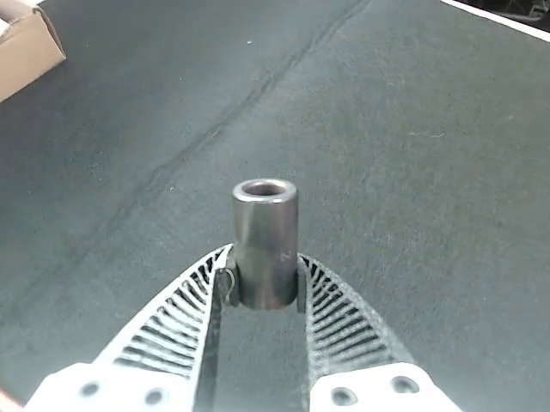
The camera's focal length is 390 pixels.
**Question:** between point (469, 145) and the dark grey sleeve at (265, 225) which is further from camera
**Answer:** point (469, 145)

**Question:** Does the camera see point (206, 40) at a greater distance than point (498, 371)?
**Answer:** yes

**Question:** distance camera point (118, 372)
Measure in cm. No need to be exact.
**Answer:** 8

**Question:** depth from camera for point (216, 64)
Measure in cm. No need to be exact.
**Answer:** 38

**Question:** Let me know whether point (359, 64) is farther from the camera than 50 cm.
**Answer:** no

**Question:** For this image, determine the depth of point (237, 366). Measure in cm. No need to be exact.
**Answer:** 23

